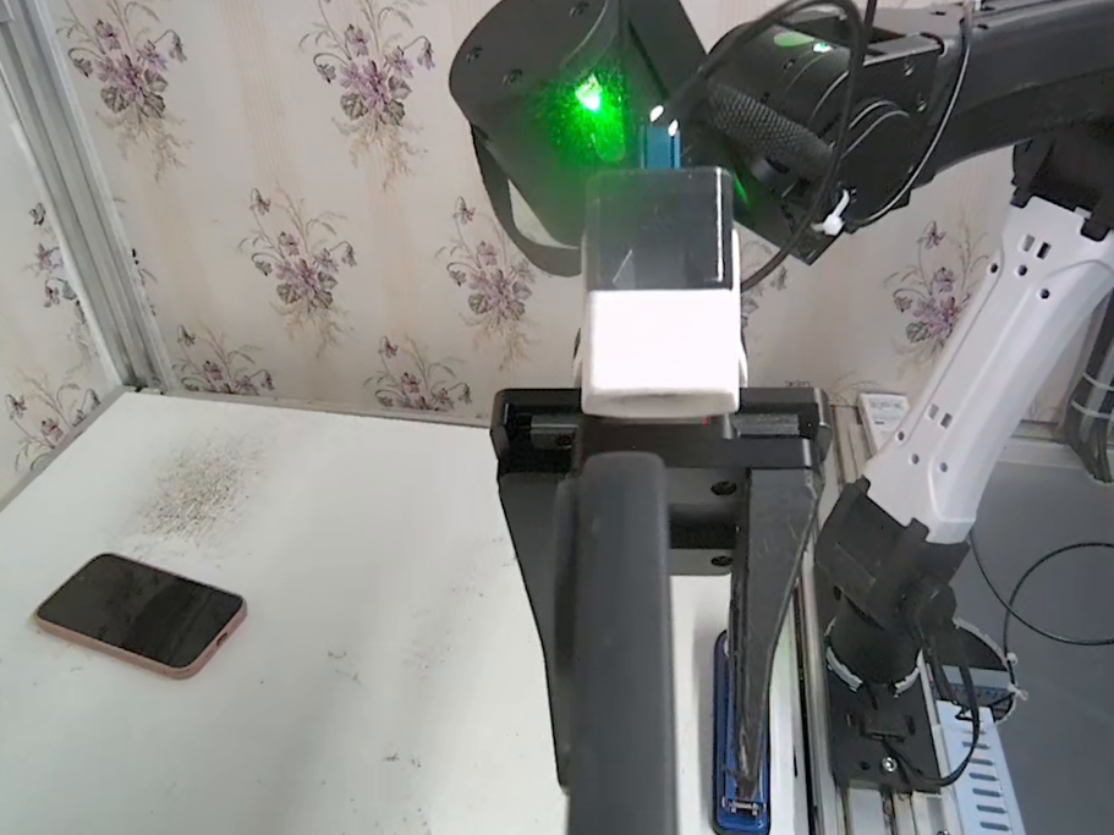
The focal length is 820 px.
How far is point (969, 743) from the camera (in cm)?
57.4
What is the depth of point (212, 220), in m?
0.864
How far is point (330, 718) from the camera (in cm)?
58.8
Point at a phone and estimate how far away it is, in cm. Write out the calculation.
Pixel: (136, 610)
Edges: (126, 654), (155, 567)
Size in the image = sqrt((155 - 126)^2 + (654 - 567)^2) = 92 px
Real size: about 7.2 cm
Depth = focal length * real size / size in the image = 820 * 7.2 / 92 = 64.2 cm
